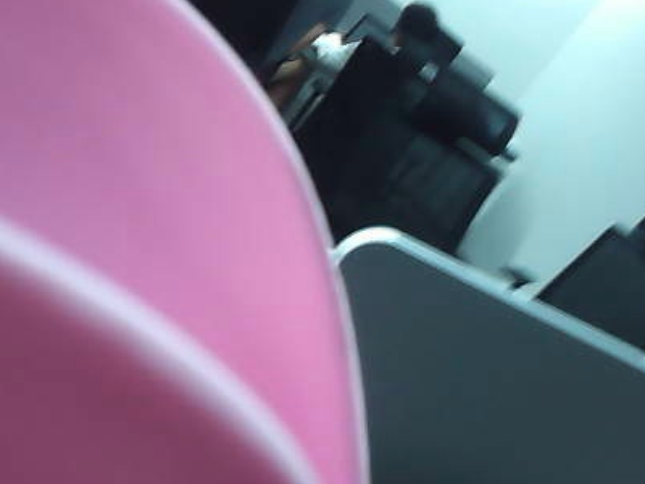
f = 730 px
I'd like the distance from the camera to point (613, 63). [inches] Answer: 160.9 in
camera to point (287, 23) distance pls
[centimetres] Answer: 305.5 cm
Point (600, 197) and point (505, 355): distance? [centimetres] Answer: 340.3 cm
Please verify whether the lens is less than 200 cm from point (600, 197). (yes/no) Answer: no
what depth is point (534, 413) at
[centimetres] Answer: 74.3 cm
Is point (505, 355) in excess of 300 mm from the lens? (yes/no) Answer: yes
